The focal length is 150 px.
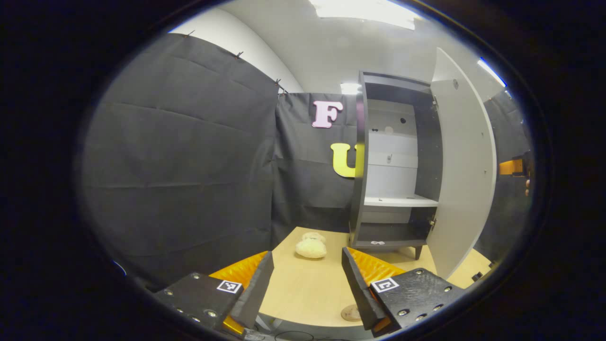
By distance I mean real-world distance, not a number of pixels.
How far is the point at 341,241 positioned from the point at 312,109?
2.506 feet

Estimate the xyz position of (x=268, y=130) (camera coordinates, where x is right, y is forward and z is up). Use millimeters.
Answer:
(-181, 754, 256)

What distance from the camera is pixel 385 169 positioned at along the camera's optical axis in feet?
1.458

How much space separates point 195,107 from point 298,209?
678 millimetres

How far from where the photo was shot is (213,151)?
0.479m

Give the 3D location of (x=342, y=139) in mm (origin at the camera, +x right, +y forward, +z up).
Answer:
(206, 747, 196)

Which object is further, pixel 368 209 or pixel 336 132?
pixel 336 132

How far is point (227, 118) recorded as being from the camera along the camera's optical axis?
524mm

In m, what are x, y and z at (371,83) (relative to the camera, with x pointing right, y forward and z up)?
(0.183, 0.304, 0.269)

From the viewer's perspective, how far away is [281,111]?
777 mm

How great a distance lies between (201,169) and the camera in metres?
0.441

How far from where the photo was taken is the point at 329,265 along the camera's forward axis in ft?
1.055

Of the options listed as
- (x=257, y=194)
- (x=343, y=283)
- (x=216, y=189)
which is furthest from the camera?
(x=257, y=194)

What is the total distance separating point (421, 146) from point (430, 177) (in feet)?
0.416

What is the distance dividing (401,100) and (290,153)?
56.5 centimetres

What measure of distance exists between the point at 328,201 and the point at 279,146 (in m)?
0.393

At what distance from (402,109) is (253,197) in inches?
29.24

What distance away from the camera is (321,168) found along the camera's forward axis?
2.353 ft

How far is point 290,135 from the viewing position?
0.753 meters

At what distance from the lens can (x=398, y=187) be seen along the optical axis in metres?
0.435

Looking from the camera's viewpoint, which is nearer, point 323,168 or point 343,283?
point 343,283

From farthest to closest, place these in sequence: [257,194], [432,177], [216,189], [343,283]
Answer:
[257,194], [216,189], [432,177], [343,283]

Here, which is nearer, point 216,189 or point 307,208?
point 216,189
